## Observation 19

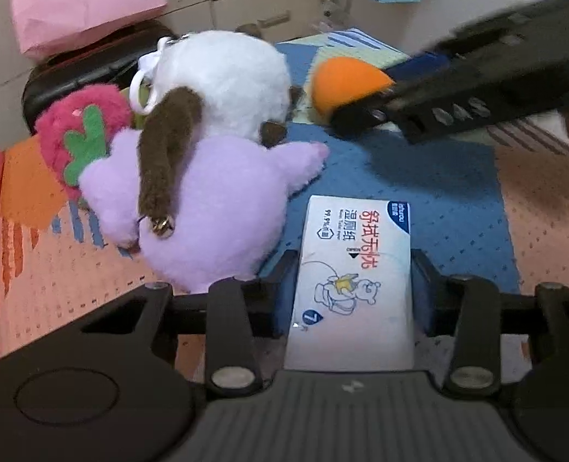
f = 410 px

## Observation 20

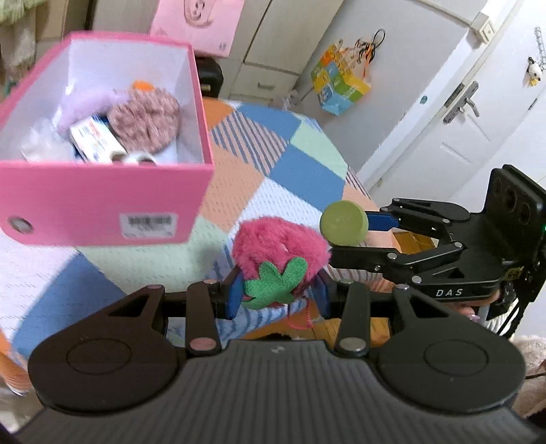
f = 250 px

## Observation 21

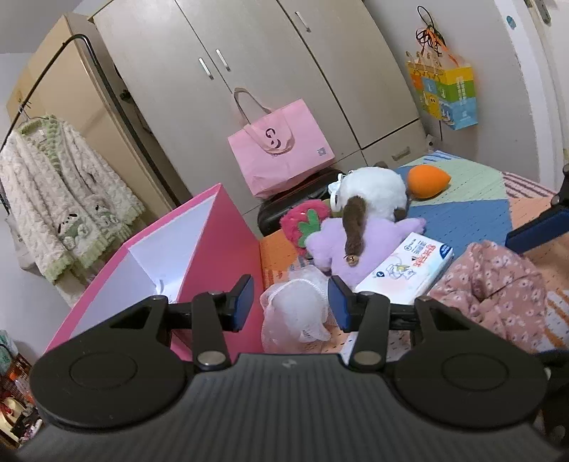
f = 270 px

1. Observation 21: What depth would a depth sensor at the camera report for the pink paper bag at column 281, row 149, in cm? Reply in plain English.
In camera coordinates, the pink paper bag at column 281, row 149 has a depth of 90.3 cm.
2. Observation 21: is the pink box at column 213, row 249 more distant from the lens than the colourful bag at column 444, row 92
no
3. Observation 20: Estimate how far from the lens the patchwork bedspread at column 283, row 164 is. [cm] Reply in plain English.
Seen from the camera, the patchwork bedspread at column 283, row 164 lies at a depth of 40.6 cm.
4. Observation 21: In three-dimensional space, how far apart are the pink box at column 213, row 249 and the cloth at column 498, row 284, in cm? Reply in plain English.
Going straight from the pink box at column 213, row 249 to the cloth at column 498, row 284 covers 21.7 cm.
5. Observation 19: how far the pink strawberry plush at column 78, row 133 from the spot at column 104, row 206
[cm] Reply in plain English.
The segment joining the pink strawberry plush at column 78, row 133 and the spot at column 104, row 206 has a length of 4.6 cm.
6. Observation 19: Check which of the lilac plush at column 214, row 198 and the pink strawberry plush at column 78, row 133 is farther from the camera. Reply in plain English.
Ranking the lilac plush at column 214, row 198 and the pink strawberry plush at column 78, row 133 by depth, the farther comes out as the pink strawberry plush.
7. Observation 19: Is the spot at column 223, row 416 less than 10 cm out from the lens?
yes
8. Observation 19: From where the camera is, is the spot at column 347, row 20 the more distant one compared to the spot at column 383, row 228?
yes
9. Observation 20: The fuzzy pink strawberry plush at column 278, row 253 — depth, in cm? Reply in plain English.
The z-distance from the camera to the fuzzy pink strawberry plush at column 278, row 253 is 14.1 cm.
